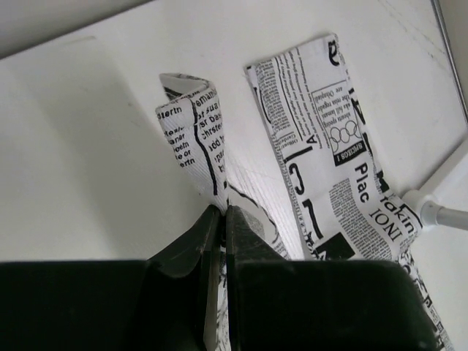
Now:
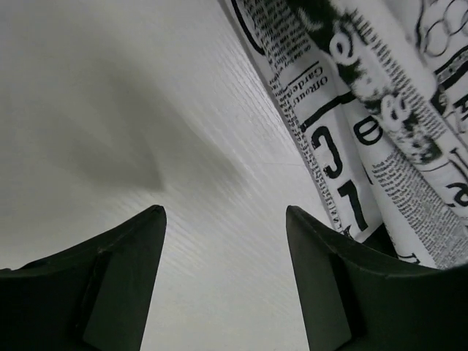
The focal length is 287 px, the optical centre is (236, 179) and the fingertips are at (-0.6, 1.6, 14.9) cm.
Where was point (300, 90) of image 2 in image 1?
[284, 142]
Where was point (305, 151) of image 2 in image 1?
[285, 175]
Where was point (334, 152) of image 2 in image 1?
[300, 179]
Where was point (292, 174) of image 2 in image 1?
[277, 186]
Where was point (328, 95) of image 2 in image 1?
[298, 148]
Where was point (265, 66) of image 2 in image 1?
[270, 128]
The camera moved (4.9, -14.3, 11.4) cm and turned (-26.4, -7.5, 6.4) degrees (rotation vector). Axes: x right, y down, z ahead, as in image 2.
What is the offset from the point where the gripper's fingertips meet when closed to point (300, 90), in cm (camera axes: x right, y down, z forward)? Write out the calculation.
Match in image 1: (284, 142)
Lens distortion: small
Without the rotation = (284, 142) rotated by (26.4, 7.5, -6.4) degrees = (324, -27)
Disparity in y = -27 − 90 = -117 px
Pixels from centre = -27 − 179 = -206 px
Depth = (focal length × move down − pixels from centre × move ahead) / disparity = (287 × (-14.3) − (-206) × 11.4) / (-117) = (-4104.1 − (-2348.4)) / (-117) = -1755.7 / (-117) = 15.0 cm
Right of the camera = (x − centre x) × depth / focal length = (300 − 236) × 15.0 / 287 = 3.3 cm
Down from the camera = (y − centre y) × depth / focal length = (90 − 179) × 15.0 / 287 = -4.7 cm
Offset = (right, down, depth) − fingertips = (3.3, -4.7, 15.0) − (-0.6, 1.6, 14.9) = (3.9, -6.3, 0.1) cm
Between the fingers? no
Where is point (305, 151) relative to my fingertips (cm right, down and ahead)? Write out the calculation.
Match in image 1: (285, 175)
Lens distortion: small
Without the rotation = (285, 175) rotated by (26.4, 7.5, -6.4) degrees = (325, 20)
Disparity in y = 20 − 151 = -131 px
Pixels from centre = 20 − 179 = -159 px
Depth = (focal length × move down − pixels from centre × move ahead) / disparity = (287 × (-14.3) − (-159) × 11.4) / (-131) = (-4104.1 − (-1812.6)) / (-131) = -2291.5 / (-131) = 17.5 cm
Right of the camera = (x − centre x) × depth / focal length = (305 − 236) × 17.5 / 287 = 4.2 cm
Down from the camera = (y − centre y) × depth / focal length = (151 − 179) × 17.5 / 287 = -1.7 cm
Offset = (right, down, depth) − fingertips = (4.2, -1.7, 17.5) − (-0.6, 1.6, 14.9) = (4.8, -3.3, 2.6) cm
Between the fingers? no
